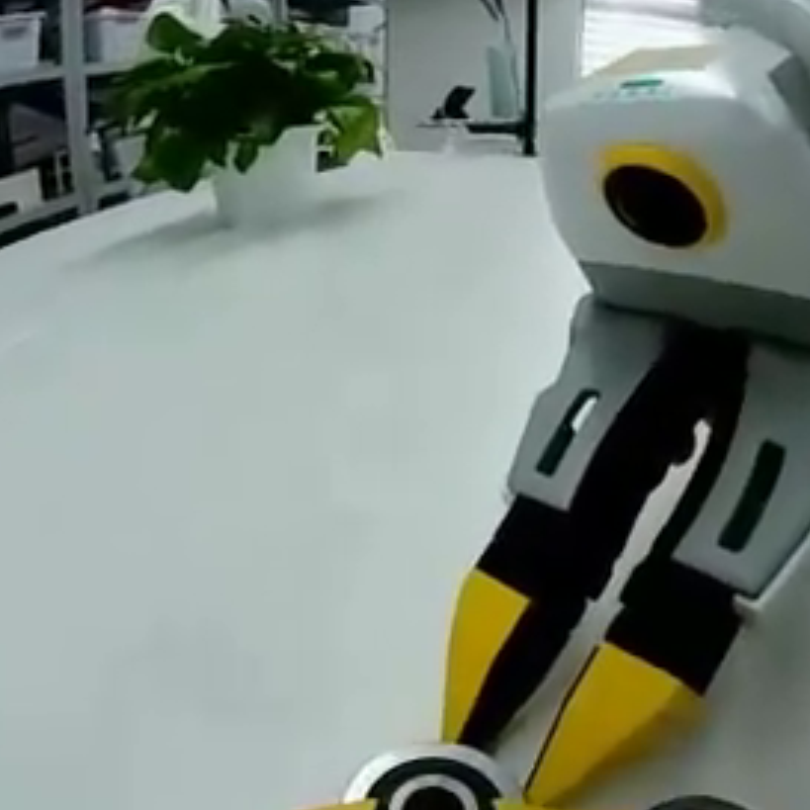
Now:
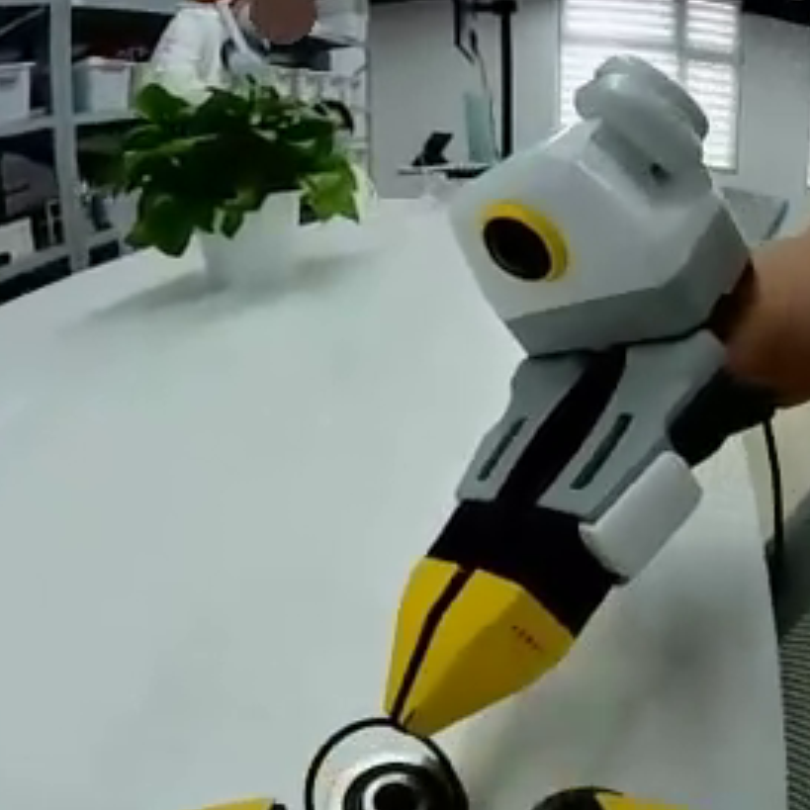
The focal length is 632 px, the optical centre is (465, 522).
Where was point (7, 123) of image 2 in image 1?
[15, 72]
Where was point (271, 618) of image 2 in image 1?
[287, 581]
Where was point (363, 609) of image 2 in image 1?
[400, 573]
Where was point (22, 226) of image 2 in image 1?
[30, 177]
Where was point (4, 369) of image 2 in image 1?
[0, 310]
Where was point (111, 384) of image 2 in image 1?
[111, 321]
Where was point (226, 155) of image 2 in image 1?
[241, 87]
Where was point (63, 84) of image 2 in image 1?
[74, 35]
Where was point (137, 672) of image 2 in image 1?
[122, 645]
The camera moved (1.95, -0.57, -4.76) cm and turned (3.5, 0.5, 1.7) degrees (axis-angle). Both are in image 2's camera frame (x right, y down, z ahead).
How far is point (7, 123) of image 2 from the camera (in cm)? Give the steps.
Same point in image 1: (15, 72)
Lens distortion: too large to triangulate
Depth: about 141.9 cm
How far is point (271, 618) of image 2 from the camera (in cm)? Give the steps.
Same point in image 1: (287, 581)
Lens distortion: too large to triangulate
Depth: about 26.1 cm
